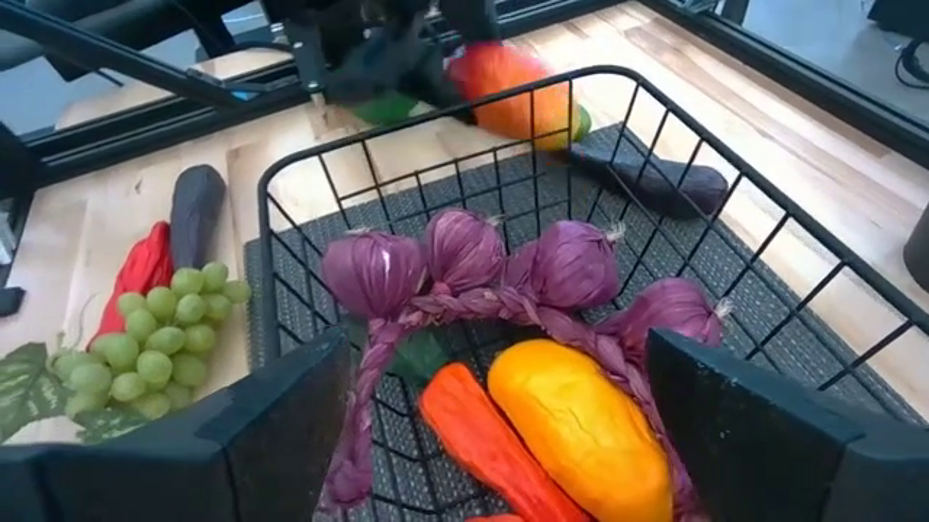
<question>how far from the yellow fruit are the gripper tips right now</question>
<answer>My estimate: 12.6 cm.</answer>
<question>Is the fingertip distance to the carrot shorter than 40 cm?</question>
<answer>yep</answer>
